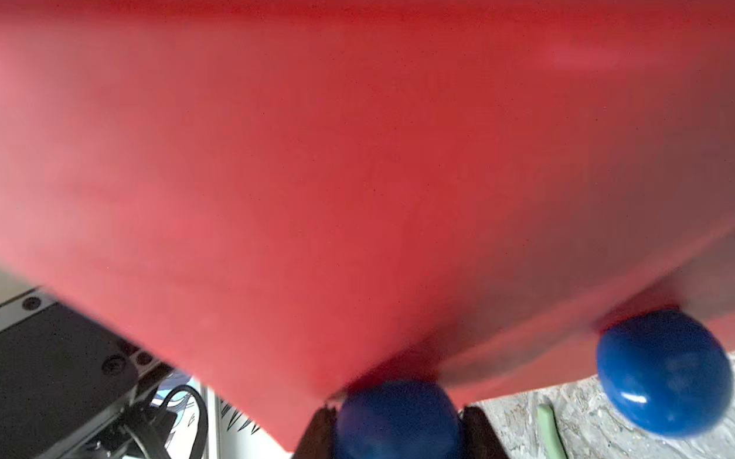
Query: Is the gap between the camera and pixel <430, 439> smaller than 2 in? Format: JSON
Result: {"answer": false}
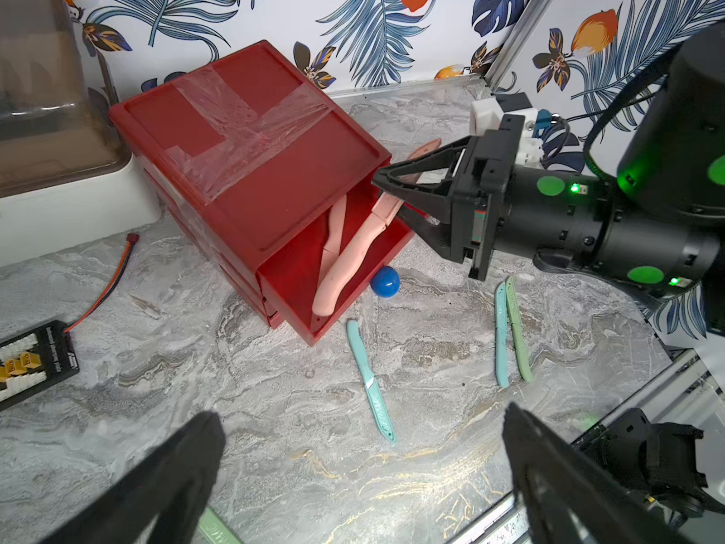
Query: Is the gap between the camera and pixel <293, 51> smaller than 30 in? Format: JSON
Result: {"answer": true}
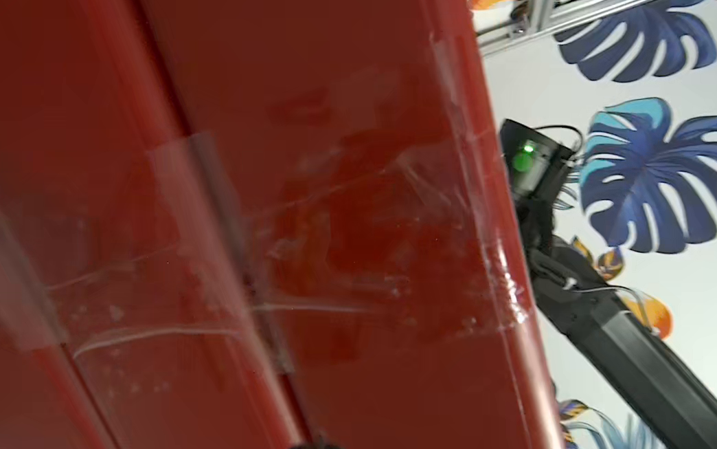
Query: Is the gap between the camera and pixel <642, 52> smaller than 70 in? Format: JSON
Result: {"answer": true}
